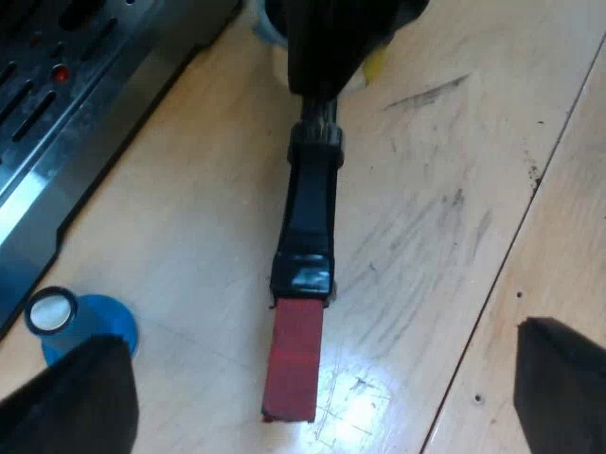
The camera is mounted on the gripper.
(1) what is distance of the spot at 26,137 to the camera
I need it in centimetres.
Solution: The camera is 31.3 cm from the spot at 26,137.
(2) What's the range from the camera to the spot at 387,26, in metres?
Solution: Close to 0.174 m.
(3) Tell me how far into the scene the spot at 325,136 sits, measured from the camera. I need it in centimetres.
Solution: Somewhere near 25.1 cm.
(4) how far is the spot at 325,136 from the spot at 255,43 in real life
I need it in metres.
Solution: roughly 0.194 m
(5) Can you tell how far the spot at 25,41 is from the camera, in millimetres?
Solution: It's 335 mm away.
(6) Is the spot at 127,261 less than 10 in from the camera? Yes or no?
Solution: no
